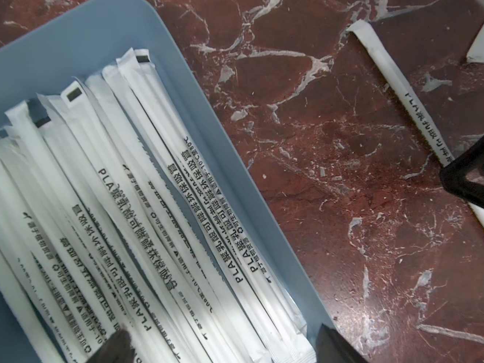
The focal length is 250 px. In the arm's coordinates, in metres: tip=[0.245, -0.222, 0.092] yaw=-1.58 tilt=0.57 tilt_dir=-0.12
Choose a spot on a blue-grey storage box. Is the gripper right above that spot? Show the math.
Blue-grey storage box: pixel (121, 26)
Spot straight below the gripper: (217, 291)
Gap right in the image ≈ -0.065 m
Gap up in the image ≈ 0.164 m
Image right, in the arm's axes = (cos(yaw), sin(yaw)) = (cos(-1.58), sin(-1.58)) = (-0.009, -1.000)
Image up, in the arm's axes = (-sin(yaw), cos(yaw)) = (1.000, -0.009)
Move = gap right × image right + gap up × image up = -0.065 × (-0.009, -1.000) + 0.164 × (1.000, -0.009) = (0.165, 0.064) m
New position = tip + move = (0.245, -0.222) + (0.165, 0.064) = (0.410, -0.158) m
Distance to move = √(0.165² + 0.064²) = 0.177 m
Lined up (within 0.02 m)? 0.177 ≥ 0.02, so no
